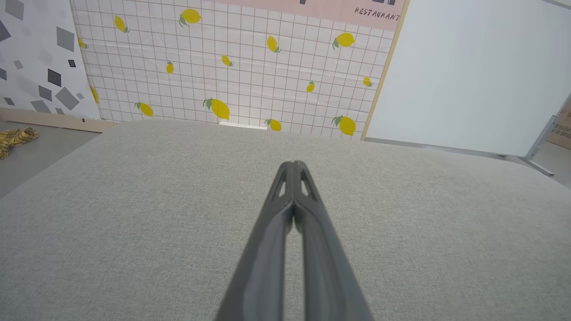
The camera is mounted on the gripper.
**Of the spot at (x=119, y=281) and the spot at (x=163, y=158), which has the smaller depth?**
The spot at (x=119, y=281) is nearer the lens.

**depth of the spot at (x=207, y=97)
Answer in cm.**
I'd say 95.1 centimeters.

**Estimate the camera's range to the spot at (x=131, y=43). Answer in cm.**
84.0 centimeters.

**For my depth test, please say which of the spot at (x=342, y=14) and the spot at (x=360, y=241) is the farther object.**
The spot at (x=342, y=14), it's more distant.

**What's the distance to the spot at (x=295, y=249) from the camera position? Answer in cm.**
Roughly 22.6 centimeters from the viewpoint.

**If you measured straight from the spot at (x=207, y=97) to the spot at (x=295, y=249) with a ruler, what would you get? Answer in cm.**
roughly 87.5 centimeters

